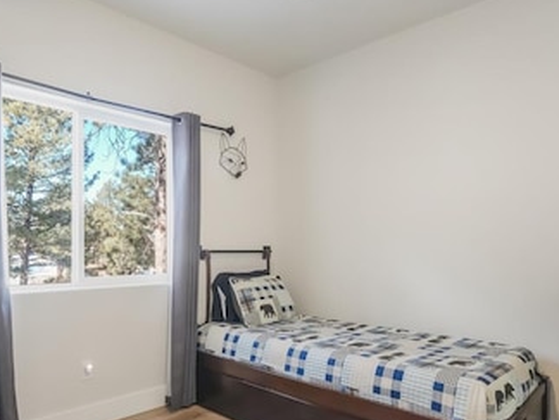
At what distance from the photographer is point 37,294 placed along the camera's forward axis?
237 cm

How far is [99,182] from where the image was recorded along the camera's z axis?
282cm

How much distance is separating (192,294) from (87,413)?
3.27 ft

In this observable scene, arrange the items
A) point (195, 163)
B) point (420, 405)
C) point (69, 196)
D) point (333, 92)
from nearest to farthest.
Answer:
point (420, 405)
point (69, 196)
point (195, 163)
point (333, 92)

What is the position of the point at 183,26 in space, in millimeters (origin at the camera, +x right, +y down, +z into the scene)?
(-687, -1263, 3107)

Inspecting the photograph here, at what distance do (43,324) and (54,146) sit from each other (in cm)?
108

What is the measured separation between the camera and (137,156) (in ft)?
10.1

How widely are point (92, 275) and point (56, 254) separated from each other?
27 cm

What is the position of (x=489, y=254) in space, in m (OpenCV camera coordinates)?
(1.31, 0.30, 2.83)

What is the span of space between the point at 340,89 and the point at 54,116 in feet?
7.16

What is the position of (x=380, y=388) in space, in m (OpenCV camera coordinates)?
(0.49, 0.88, 2.09)

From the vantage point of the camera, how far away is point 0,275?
2.11 meters

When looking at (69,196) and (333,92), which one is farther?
(333,92)

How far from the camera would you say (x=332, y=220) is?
11.9 feet

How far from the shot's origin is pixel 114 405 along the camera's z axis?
2.65 metres

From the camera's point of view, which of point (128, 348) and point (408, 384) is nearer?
point (408, 384)

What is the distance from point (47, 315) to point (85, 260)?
1.40ft

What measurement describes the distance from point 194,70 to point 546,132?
2383 millimetres

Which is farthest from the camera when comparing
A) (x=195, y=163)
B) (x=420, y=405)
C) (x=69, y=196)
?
(x=195, y=163)

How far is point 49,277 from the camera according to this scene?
253cm

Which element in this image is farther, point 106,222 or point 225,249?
point 225,249

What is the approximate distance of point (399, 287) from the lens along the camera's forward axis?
320cm

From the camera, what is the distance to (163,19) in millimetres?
3009
